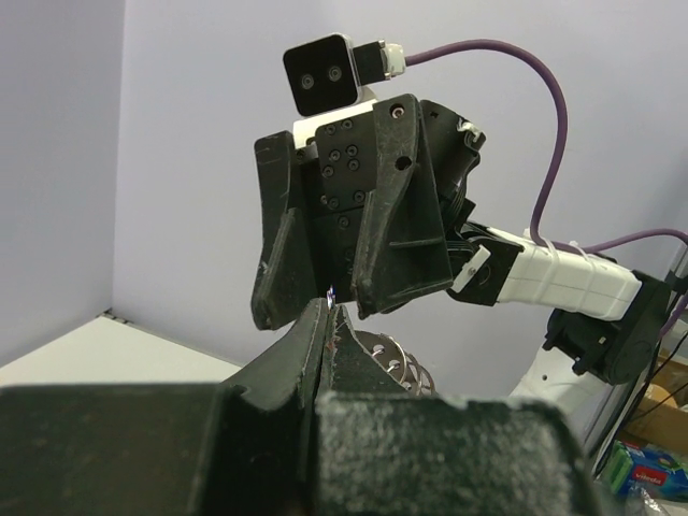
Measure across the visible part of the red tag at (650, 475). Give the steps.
Real span ≈ 5.3 cm
Endpoints: (633, 471), (665, 479)
Span in the image = √((665 − 633)² + (479 − 471)²) = 33 px
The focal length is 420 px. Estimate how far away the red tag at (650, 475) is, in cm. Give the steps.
Distance from the camera = focal length × real span / span in the image = 420 × 5.3 / 33 = 67.5 cm
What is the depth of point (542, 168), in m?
0.67
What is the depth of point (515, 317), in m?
0.76
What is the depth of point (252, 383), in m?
0.08
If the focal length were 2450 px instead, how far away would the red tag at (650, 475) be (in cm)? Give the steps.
Distance from the camera = focal length × real span / span in the image = 2450 × 5.3 / 33 = 393.5 cm
